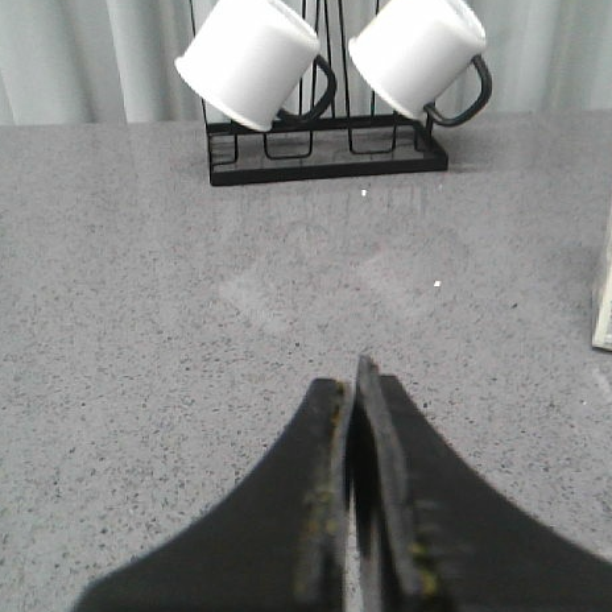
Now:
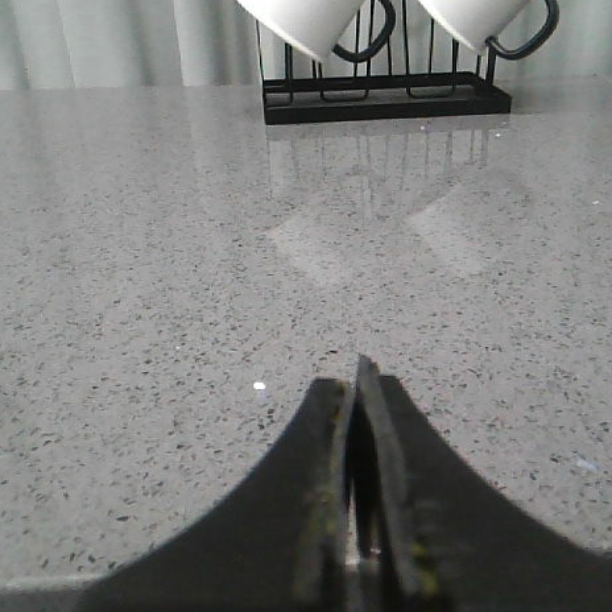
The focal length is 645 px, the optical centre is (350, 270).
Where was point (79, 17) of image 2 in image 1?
[16, 53]
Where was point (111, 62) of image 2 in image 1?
[51, 97]
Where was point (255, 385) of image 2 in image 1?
hidden
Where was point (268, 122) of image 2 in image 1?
[214, 183]
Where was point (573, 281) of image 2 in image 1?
[487, 414]
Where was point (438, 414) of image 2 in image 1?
hidden
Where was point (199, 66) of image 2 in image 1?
[143, 101]
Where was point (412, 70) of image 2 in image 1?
[355, 108]
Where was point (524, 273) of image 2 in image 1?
[446, 404]
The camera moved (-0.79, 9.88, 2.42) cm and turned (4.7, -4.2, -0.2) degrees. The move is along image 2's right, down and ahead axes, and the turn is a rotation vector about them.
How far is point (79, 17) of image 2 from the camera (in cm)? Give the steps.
Match in image 1: (16, 53)
Lens distortion: small
Corrected for the turn = (16, 53) rotated by (-4.7, 4.2, 0.2) degrees = (81, 116)
Shift in y = 116 - 17 = 99 px
Pixels from centre = 116 - 270 = -154 px
Depth = (focal length * move down - pixels from centre * move ahead) / shift = (645 * 9.88 - (-154) * 2.42) / 99 = (6372.6 - (-372.68)) / 99 = 6745.28 / 99 = 68.1 cm
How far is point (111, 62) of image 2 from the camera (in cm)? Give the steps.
Match in image 1: (51, 97)
Lens distortion: small
Corrected for the turn = (51, 97) rotated by (-4.7, 4.2, 0.2) degrees = (112, 156)
Shift in y = 156 - 62 = 94 px
Pixels from centre = 156 - 270 = -114 px
Depth = (focal length * move down - pixels from centre * move ahead) / shift = (645 * 9.88 - (-114) * 2.42) / 94 = (6372.6 - (-275.88)) / 94 = 6648.48 / 94 = 70.7 cm
